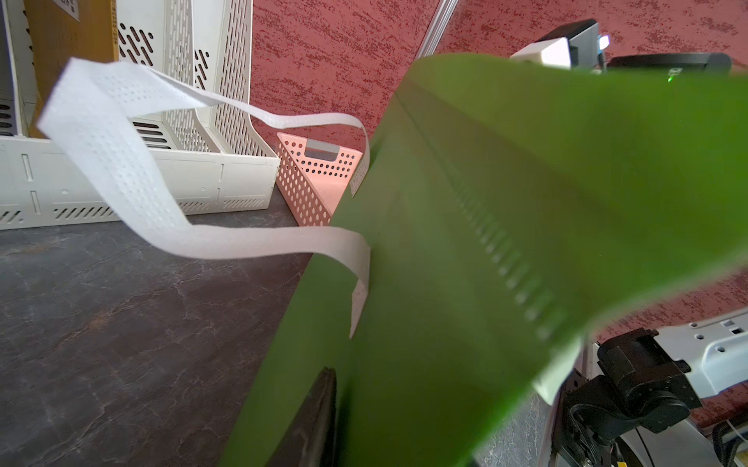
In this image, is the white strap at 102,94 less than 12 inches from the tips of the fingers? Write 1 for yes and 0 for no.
1
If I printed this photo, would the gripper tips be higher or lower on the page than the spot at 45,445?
higher
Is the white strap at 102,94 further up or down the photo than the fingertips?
up
